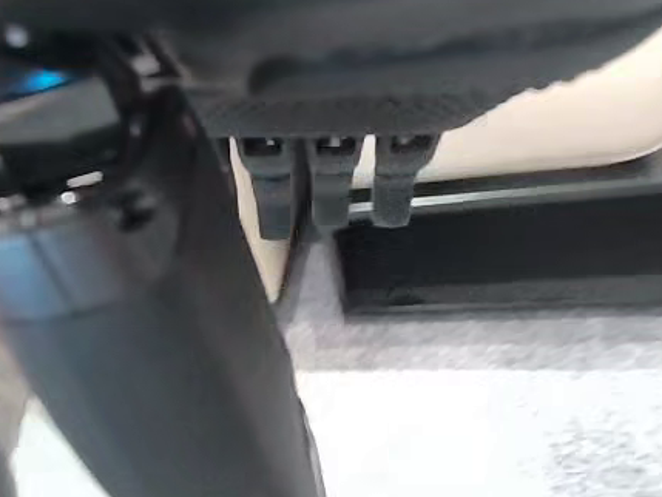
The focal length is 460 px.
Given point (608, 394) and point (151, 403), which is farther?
point (608, 394)

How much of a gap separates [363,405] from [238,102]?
53.3cm

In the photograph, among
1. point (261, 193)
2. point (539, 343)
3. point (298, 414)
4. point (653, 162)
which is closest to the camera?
point (298, 414)

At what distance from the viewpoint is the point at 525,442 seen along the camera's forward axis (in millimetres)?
502

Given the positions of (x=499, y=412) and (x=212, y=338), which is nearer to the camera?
(x=212, y=338)

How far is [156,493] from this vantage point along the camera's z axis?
0.243 ft

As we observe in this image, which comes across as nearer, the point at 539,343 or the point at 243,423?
the point at 243,423

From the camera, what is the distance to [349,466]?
0.509 meters

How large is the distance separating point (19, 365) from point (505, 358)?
0.574m

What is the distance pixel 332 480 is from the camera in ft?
1.644

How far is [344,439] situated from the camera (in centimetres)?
53.1

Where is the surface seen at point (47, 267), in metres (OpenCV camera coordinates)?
(-0.033, 0.002, 0.052)

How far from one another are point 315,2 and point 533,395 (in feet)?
1.853

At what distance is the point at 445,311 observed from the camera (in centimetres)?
61.3

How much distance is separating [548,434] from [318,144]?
19.48 inches

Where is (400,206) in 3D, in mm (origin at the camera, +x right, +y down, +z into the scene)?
(20, -12, 142)

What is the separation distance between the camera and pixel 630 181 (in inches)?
17.86

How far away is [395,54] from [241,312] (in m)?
0.042

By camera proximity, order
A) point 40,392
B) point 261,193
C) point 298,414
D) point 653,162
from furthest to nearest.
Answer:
1. point 653,162
2. point 261,193
3. point 298,414
4. point 40,392

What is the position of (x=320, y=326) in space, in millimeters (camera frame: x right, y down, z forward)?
(-18, 109, 643)

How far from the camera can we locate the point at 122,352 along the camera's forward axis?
0.197ft

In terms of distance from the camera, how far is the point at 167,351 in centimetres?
6.3

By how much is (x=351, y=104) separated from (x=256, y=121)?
0.050 ft
